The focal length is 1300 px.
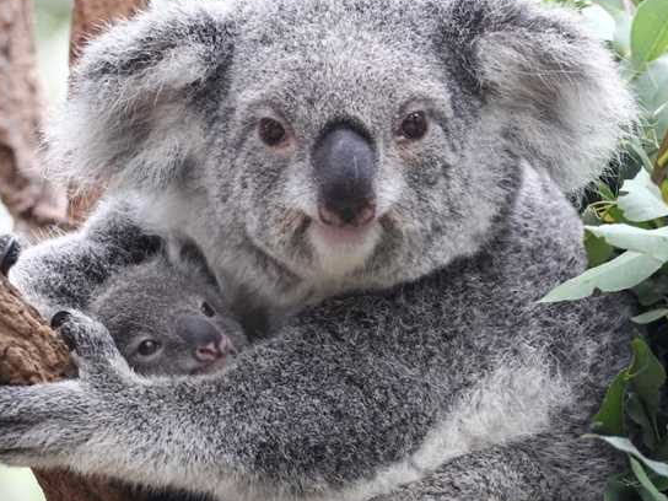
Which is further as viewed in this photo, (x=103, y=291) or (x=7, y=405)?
(x=103, y=291)

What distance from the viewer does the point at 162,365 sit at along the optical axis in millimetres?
3211

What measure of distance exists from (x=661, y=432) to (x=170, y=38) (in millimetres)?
1483

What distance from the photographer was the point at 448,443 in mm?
3014

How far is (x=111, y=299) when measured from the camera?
3.28 m

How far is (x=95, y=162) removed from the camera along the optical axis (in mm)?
3415

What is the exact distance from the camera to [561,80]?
10.6ft

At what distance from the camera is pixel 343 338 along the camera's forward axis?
3.04m

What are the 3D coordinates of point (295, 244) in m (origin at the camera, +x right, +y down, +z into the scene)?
(-0.09, -0.01, 3.00)

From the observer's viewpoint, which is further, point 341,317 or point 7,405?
point 341,317

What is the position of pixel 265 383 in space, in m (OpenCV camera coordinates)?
(-0.15, 0.30, 2.92)

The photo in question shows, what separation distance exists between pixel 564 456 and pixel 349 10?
1174 mm

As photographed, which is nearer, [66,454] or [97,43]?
[66,454]

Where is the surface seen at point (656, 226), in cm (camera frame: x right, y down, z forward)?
(70, -5, 283)

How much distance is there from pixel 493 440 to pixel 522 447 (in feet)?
0.23

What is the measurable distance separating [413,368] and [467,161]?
0.52 meters

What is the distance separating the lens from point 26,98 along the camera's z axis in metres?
4.47

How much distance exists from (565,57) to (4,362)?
1.50 meters

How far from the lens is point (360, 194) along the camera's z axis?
9.05 feet

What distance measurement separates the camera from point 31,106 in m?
4.47

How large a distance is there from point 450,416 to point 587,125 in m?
0.81
